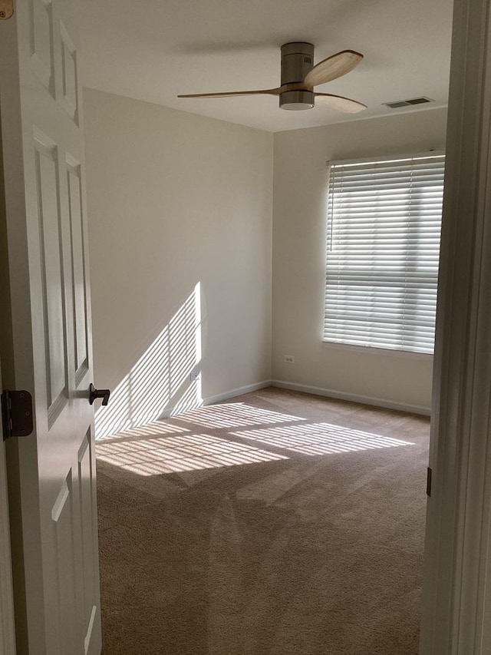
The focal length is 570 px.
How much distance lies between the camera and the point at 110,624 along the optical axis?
233 centimetres

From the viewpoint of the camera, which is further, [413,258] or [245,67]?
[413,258]

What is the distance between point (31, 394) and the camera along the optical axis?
45.0 inches

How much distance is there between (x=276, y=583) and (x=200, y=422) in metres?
2.48

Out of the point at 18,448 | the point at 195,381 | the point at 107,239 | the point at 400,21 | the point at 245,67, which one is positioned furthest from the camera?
the point at 195,381

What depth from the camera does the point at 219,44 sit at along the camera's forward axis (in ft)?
10.8

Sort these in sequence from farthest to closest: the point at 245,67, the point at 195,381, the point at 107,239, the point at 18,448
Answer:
the point at 195,381
the point at 107,239
the point at 245,67
the point at 18,448

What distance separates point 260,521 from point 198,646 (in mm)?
1045

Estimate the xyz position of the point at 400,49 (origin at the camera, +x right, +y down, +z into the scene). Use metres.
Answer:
(0.93, -1.66, 3.38)

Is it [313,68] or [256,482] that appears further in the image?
[256,482]

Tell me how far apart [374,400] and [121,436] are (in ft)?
8.06

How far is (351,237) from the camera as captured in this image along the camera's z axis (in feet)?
18.1

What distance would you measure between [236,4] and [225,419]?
3.36 metres

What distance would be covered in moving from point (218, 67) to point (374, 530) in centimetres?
302

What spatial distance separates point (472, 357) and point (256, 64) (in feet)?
10.3

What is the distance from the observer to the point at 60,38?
153cm

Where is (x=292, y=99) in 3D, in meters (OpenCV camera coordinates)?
(0.29, -1.39, 3.46)

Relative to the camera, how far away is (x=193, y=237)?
520 cm

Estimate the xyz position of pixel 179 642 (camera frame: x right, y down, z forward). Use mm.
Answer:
(-262, 1242, 2240)

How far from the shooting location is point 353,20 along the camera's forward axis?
2.96 m

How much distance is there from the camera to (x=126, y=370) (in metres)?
4.73

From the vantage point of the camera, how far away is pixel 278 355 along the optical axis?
6.27 meters

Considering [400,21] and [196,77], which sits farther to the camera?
[196,77]
